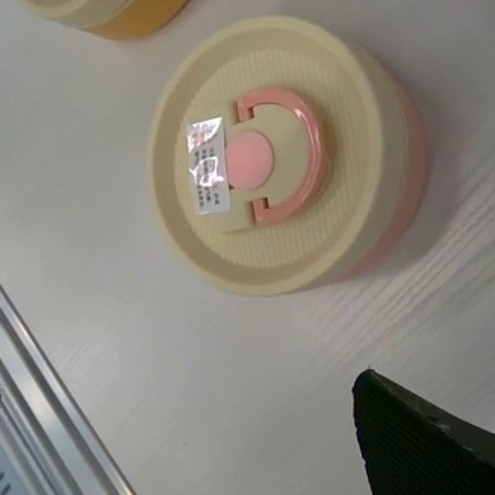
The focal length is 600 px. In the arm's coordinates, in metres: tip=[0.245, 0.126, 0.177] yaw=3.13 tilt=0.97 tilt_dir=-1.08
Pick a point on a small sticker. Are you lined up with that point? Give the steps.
Small sticker: at (208, 133)
Spot straight below the gripper: (375, 327)
Offset right in the picture ≈ -0.056 m
Offset up in the picture ≈ 0.087 m
Picture right, in the arm's axes = (cos(yaw), sin(yaw)) = (cos(3.13), sin(3.13)) = (-1.000, 0.012)
Picture up, in the arm's axes = (-sin(yaw), cos(yaw)) = (-0.012, -1.000)
Move = offset right × picture right + offset up × picture up = -0.056 × (-1.000, 0.012) + 0.087 × (-0.012, -1.000) = (0.055, -0.088) m
Target = tip + move = (0.245, 0.126) + (0.055, -0.088) = (0.300, 0.038) m
Length of the move = √(0.055² + (-0.088)²) = 0.104 m
Lined up (within 0.02 m)? 0.104 ≥ 0.02, so no
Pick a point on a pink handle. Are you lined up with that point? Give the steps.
Pink handle: at (268, 96)
Spot straight below the gripper: (375, 327)
Offset right in the picture ≈ -0.026 m
Offset up in the picture ≈ 0.099 m
Picture right, in the arm's axes = (cos(yaw), sin(yaw)) = (cos(3.13), sin(3.13)) = (-1.000, 0.012)
Picture up, in the arm's axes = (-sin(yaw), cos(yaw)) = (-0.012, -1.000)
Move = offset right × picture right + offset up × picture up = -0.026 × (-1.000, 0.012) + 0.099 × (-0.012, -1.000) = (0.025, -0.099) m
Target = tip + move = (0.245, 0.126) + (0.025, -0.099) = (0.270, 0.027) m
Length of the move = √(0.025² + (-0.099)²) = 0.102 m
Lined up (within 0.02 m)? 0.102 ≥ 0.02, so no
